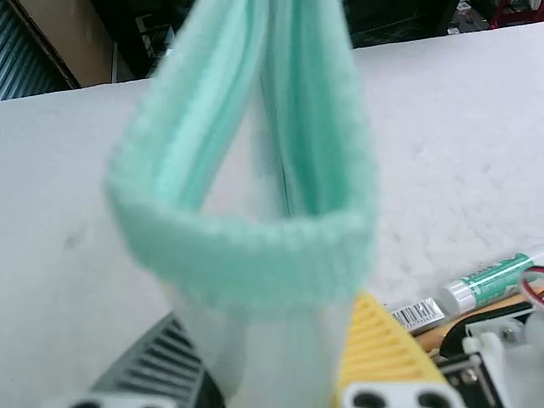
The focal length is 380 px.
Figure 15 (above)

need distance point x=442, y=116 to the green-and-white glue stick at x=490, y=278 179 mm
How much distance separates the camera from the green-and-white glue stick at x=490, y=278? 232 mm
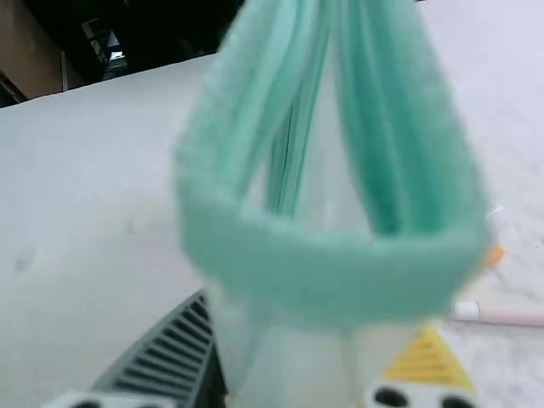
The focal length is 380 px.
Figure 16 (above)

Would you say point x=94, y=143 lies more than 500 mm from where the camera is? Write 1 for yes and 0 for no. 0
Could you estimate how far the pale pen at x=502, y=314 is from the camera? 230 mm
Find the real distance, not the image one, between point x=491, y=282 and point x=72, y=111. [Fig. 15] 405 mm
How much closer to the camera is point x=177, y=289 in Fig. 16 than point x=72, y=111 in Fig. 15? 141 mm
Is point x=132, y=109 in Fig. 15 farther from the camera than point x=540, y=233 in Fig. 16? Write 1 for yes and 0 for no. 1
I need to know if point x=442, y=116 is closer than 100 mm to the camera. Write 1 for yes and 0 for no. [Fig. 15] 0
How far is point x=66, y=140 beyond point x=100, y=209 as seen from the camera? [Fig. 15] 58 mm
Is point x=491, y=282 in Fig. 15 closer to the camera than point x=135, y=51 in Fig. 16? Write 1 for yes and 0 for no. 1
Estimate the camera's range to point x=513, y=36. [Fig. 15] 428 mm
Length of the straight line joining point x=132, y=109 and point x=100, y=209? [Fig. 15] 133 mm
